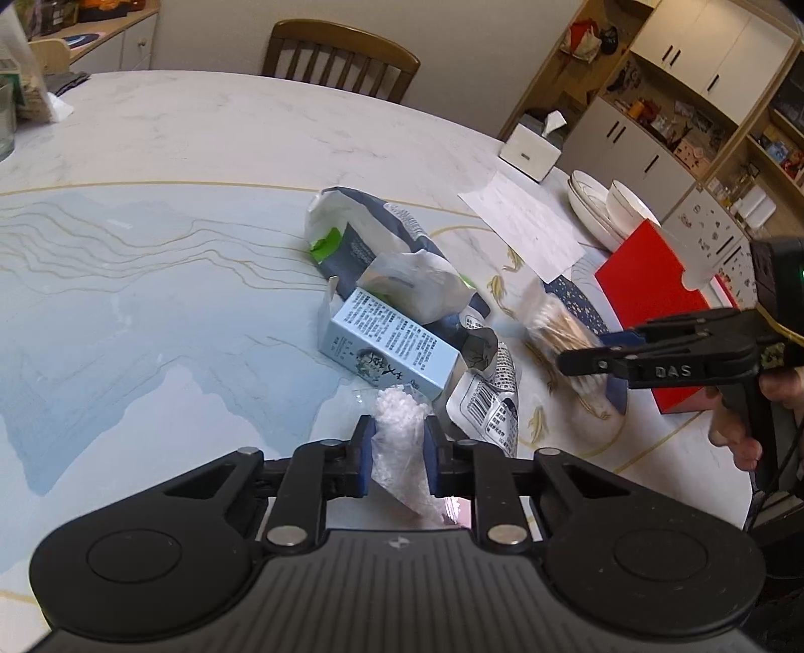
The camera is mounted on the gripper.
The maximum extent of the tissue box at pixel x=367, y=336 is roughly 6.9 centimetres.
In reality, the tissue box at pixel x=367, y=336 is 4.2 centimetres wide.
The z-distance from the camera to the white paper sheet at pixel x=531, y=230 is 42.6 centimetres.
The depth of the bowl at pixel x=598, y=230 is 49.0 centimetres.
